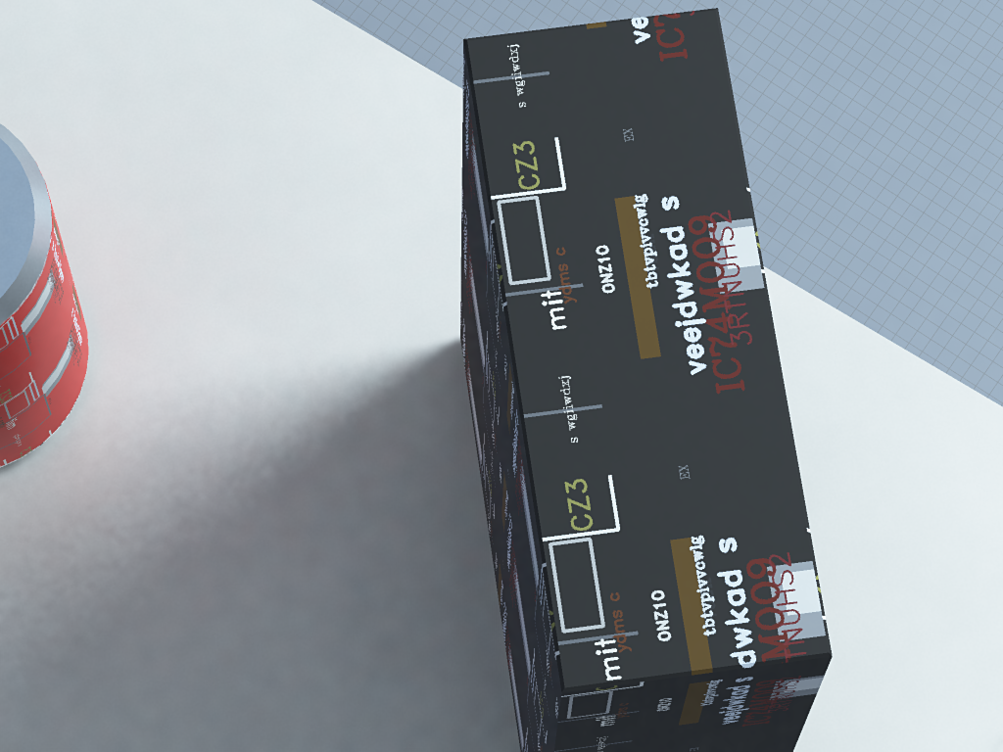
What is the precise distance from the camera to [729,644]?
79.1 cm

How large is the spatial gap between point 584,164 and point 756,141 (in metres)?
1.514

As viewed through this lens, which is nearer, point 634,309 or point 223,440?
point 634,309

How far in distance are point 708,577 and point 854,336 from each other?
0.846ft

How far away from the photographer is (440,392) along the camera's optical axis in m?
1.034

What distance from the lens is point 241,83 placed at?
1065mm

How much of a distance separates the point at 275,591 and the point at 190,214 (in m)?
0.120

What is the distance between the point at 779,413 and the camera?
2.656ft

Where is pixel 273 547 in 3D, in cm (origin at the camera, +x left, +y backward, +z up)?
(6.6, -101.8, -5.0)

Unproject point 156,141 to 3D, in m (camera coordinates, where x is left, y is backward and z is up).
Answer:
(0.104, -1.058, 0.070)

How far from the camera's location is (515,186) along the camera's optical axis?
827 mm

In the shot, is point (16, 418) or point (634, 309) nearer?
point (634, 309)

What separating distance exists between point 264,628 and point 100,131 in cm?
16.2

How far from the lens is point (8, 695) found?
1.002 meters

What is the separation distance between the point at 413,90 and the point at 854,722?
0.762 feet

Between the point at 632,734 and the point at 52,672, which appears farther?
the point at 52,672

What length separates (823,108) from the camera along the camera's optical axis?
2.340 metres

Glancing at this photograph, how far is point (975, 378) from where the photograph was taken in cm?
228.0

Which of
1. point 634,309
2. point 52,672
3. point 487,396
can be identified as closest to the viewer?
point 634,309

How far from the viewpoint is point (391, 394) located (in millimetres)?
1033

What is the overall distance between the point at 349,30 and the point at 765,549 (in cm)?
32.6

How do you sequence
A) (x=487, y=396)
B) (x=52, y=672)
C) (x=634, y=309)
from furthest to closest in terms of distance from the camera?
1. (x=52, y=672)
2. (x=487, y=396)
3. (x=634, y=309)

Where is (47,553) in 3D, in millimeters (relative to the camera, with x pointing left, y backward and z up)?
(131, -1016, -51)
